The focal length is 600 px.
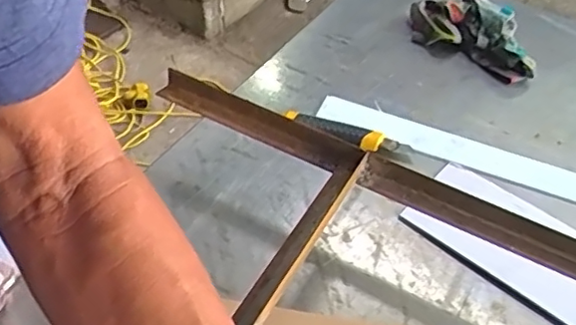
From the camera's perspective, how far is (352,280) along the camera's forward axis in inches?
23.81

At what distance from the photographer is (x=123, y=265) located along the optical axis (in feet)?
0.92

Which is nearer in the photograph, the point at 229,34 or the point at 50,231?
the point at 50,231

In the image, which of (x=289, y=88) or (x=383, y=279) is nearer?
(x=383, y=279)

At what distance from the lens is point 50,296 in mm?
303

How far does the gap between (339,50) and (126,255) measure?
657 millimetres

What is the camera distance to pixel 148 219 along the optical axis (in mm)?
296

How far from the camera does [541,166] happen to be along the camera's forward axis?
74.1cm

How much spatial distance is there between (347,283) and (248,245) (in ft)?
0.35

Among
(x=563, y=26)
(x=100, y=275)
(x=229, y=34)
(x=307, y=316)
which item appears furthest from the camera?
(x=229, y=34)

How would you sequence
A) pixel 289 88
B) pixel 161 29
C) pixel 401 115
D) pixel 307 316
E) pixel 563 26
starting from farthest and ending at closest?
pixel 161 29 > pixel 563 26 > pixel 289 88 > pixel 401 115 > pixel 307 316

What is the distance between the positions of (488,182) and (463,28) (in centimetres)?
27.1

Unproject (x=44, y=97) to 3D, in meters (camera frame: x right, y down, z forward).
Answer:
(-0.105, -0.028, 0.263)

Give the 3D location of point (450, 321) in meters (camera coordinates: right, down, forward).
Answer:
(0.157, 0.153, 0.579)

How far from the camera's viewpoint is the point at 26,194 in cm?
30.1

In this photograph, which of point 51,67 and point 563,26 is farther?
point 563,26

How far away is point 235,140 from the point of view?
2.352 ft

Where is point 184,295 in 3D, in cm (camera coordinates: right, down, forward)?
(-4.7, 6.1, 27.8)

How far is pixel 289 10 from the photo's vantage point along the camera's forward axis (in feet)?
7.89

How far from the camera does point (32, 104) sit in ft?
0.86

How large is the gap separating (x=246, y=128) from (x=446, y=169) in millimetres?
260

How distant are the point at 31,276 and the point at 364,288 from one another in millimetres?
360

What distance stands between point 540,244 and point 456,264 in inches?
4.03
